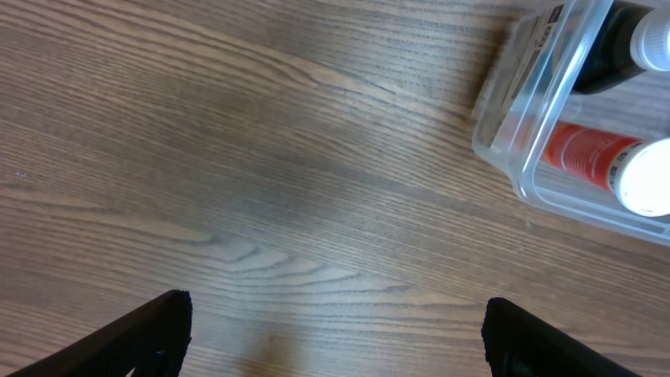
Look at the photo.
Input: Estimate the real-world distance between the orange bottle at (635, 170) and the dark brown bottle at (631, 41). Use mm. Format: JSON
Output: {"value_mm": 70}
